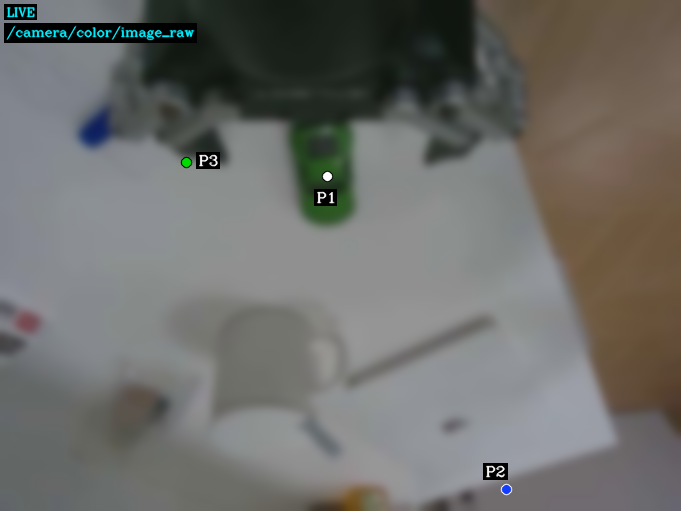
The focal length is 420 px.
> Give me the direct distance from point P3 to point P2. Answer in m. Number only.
2.372
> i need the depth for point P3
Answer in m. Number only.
0.276
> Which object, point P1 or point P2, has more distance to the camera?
point P2
